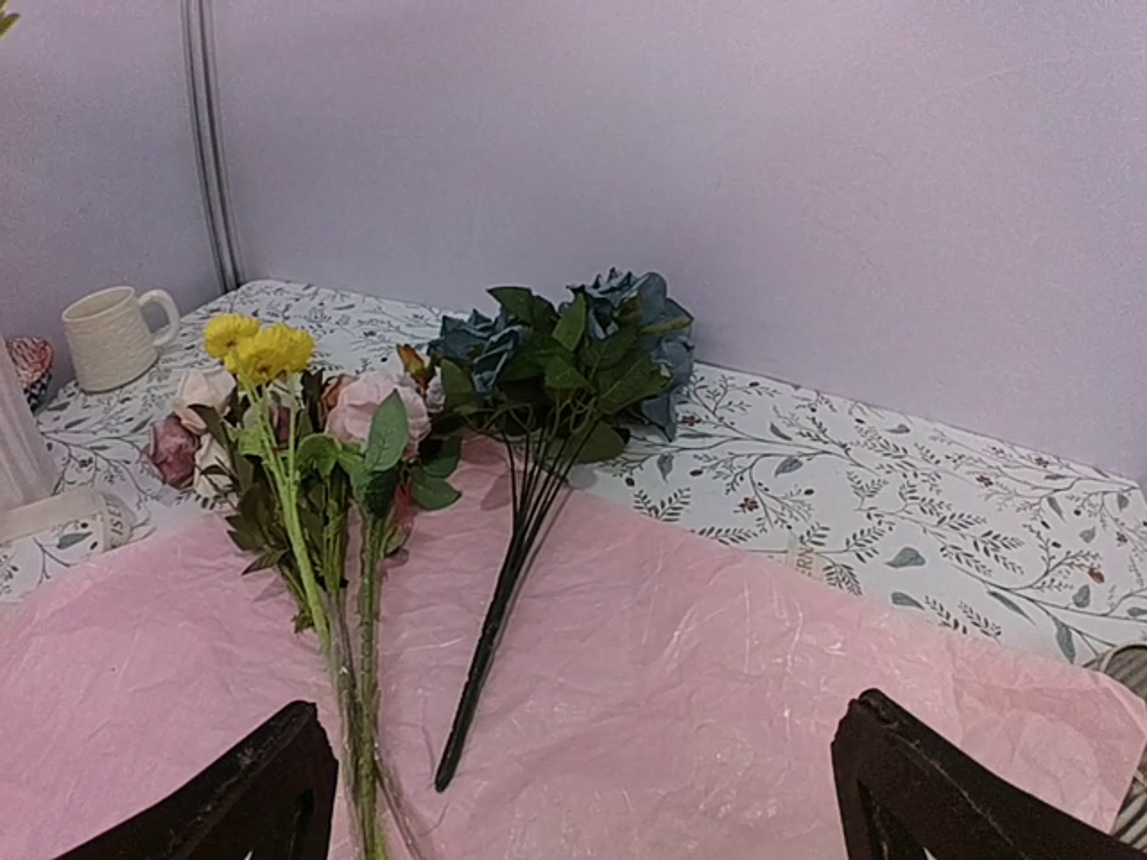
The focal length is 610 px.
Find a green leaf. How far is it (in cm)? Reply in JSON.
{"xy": [388, 438], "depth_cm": 36.6}
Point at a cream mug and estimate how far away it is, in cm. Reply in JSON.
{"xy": [113, 344], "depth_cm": 50.0}
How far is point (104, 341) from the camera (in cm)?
49.1
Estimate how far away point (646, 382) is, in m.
0.426
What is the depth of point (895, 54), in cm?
36.1
